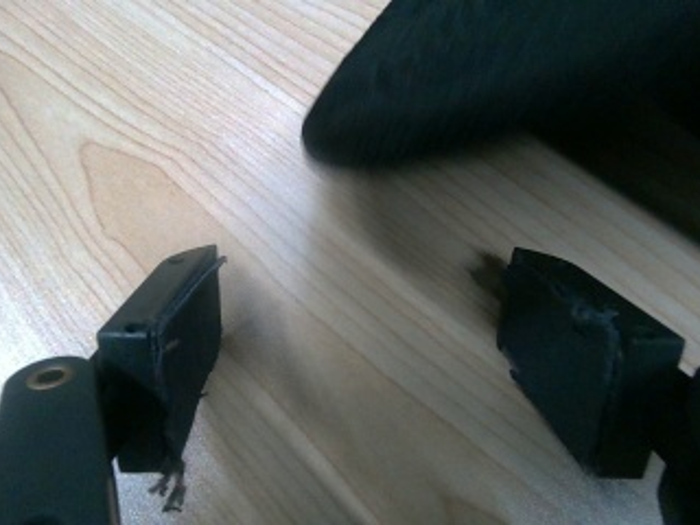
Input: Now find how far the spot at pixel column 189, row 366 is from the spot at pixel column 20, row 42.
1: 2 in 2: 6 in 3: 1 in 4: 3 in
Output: 2: 6 in
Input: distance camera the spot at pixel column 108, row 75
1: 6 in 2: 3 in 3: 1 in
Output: 1: 6 in
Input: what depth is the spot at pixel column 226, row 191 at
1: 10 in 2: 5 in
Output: 2: 5 in
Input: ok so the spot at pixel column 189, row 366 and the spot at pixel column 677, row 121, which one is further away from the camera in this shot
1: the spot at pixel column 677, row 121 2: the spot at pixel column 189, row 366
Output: 1: the spot at pixel column 677, row 121
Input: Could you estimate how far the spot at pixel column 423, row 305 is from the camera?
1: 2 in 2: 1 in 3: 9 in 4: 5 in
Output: 4: 5 in
